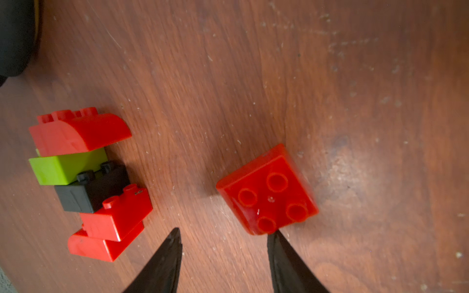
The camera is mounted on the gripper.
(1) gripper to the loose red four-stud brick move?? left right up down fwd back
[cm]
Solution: right: 1.9, up: 2.9, back: 0.2
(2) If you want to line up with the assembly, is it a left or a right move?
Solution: left
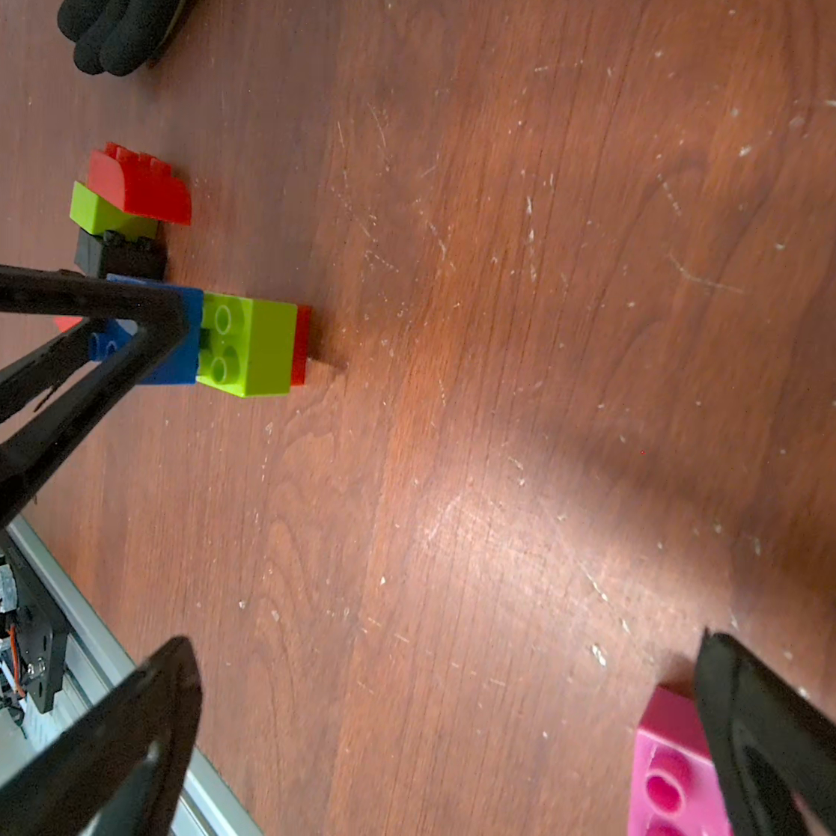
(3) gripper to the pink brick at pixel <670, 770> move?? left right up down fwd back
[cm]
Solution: right: 4.6, down: 2.9, back: 0.1
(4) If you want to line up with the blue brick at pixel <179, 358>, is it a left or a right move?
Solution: left
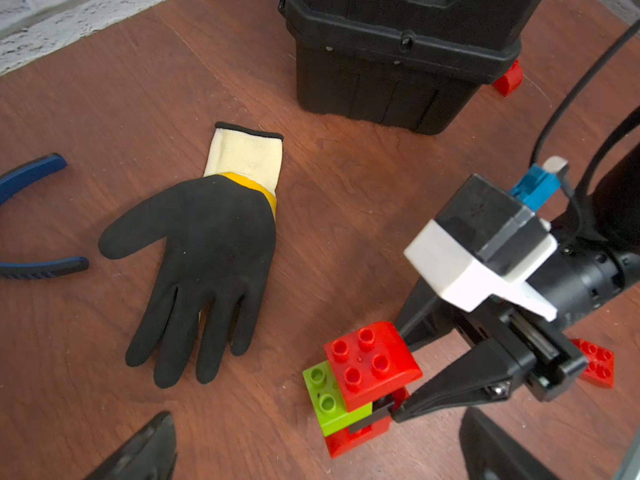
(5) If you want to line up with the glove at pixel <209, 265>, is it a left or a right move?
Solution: left
